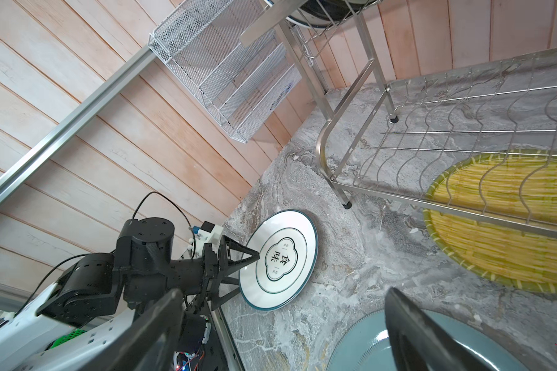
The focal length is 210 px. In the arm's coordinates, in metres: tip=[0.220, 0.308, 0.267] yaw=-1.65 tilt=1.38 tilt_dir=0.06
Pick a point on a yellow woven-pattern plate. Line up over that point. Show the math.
Yellow woven-pattern plate: pixel (500, 246)
Where the gripper would land: below the image
Offset right in the image ~ 0.146 m
Offset up in the image ~ 0.099 m
Image right, in the arm's axes = (cos(yaw), sin(yaw)) = (cos(-1.65), sin(-1.65)) = (-0.079, -0.997)
Image up, in the arm's axes = (-sin(yaw), cos(yaw)) = (0.997, -0.079)
Move = offset right * image right + offset up * image up = 0.146 * (-0.079, -0.997) + 0.099 * (0.997, -0.079) = (0.087, -0.153) m
Target = tip + move = (0.220, 0.308) + (0.087, -0.153) = (0.307, 0.155) m
Length of the move = sqrt(0.087**2 + (-0.153)**2) = 0.176 m
Lined up to begin with (within 0.02 m)? 0.176 >= 0.02, so no
